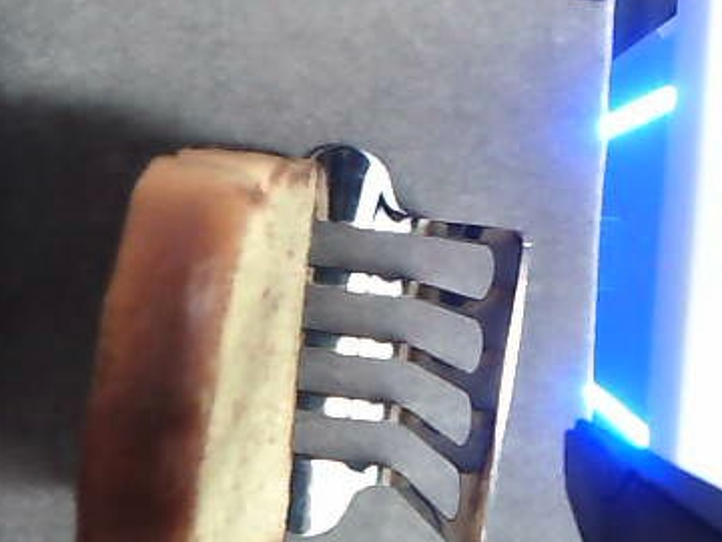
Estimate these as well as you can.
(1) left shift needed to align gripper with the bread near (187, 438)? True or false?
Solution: true
